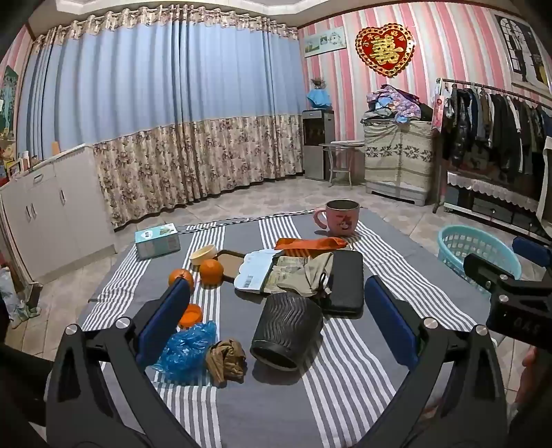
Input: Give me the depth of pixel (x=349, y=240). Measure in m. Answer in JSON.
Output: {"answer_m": 0.5}
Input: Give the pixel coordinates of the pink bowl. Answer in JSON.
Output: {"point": null}
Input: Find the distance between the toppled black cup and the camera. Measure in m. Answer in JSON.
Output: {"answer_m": 0.2}
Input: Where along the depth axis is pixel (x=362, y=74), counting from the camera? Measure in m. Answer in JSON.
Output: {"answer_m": 2.2}
